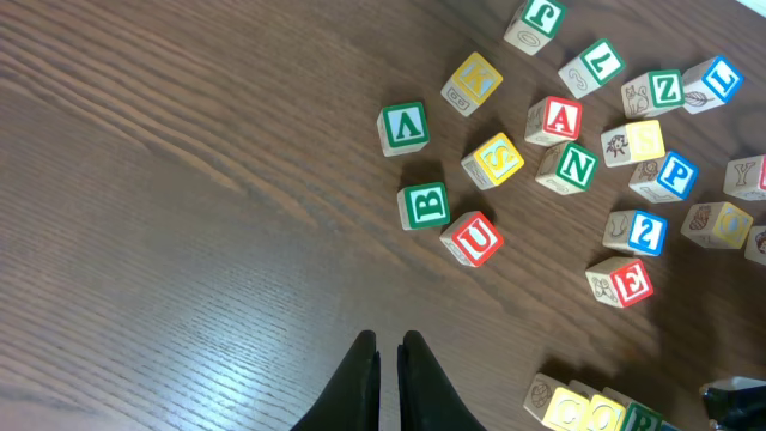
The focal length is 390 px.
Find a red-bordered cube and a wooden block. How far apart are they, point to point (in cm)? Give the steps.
Red-bordered cube: pixel (554, 117), depth ≈ 29.5 cm
Wooden block: pixel (474, 82), depth ≈ 28.8 cm
Gap across the image ≈ 6.8 cm
Depth gap = 29.5 - 28.8 = 0.7 cm
Total distance = √(gap across the image² + depth gap²) = √(6.8² + 0.7²) = 6.8 cm
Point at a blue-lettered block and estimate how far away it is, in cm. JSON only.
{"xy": [663, 180], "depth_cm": 30.5}
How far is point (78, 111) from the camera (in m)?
0.28
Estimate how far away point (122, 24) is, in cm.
28.6
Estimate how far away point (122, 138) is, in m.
0.28
